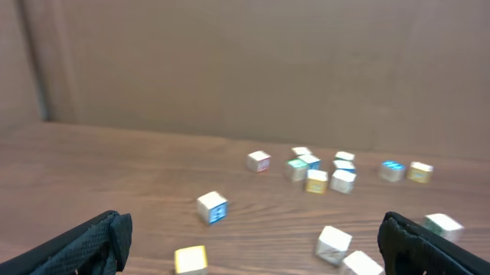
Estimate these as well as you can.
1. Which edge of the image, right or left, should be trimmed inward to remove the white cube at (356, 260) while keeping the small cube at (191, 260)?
Right
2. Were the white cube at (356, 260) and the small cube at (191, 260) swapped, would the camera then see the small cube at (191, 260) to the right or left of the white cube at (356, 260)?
Right
